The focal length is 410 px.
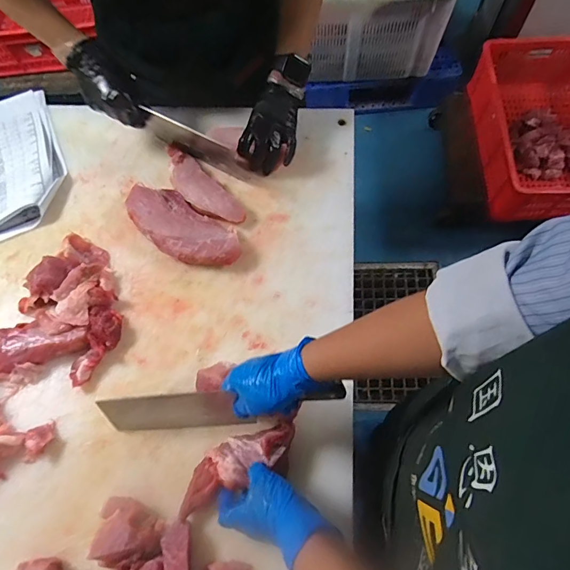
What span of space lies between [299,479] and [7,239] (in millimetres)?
592

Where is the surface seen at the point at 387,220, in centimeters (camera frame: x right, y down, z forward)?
(34.3, -21.7, 138.2)

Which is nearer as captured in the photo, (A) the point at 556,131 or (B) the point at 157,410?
(B) the point at 157,410

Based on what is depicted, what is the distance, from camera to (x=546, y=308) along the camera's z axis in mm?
278

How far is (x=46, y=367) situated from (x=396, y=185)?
3.743 ft

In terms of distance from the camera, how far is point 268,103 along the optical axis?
642 mm

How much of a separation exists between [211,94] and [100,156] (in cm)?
22.7

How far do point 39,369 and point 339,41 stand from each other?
1250 millimetres

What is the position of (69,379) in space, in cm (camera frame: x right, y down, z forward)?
(-30.8, 13.5, 58.8)

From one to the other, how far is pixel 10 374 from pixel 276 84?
0.587 metres

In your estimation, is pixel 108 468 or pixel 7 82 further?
pixel 7 82

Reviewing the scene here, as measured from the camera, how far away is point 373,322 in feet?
1.293

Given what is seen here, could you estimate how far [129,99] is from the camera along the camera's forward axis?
0.637 metres

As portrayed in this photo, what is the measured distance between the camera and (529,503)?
0.668ft

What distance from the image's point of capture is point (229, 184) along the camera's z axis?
2.329ft

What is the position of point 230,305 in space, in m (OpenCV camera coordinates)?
(-0.082, 0.031, 0.621)

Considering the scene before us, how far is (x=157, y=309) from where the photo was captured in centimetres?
62.4

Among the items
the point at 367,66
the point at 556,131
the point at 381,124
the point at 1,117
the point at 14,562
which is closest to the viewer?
the point at 14,562

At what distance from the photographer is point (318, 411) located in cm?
56.8

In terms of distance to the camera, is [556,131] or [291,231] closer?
[291,231]

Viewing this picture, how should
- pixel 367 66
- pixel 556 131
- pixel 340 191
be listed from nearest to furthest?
pixel 340 191 → pixel 556 131 → pixel 367 66

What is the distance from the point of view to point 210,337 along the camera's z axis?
1.986 ft

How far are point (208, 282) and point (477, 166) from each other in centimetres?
100.4
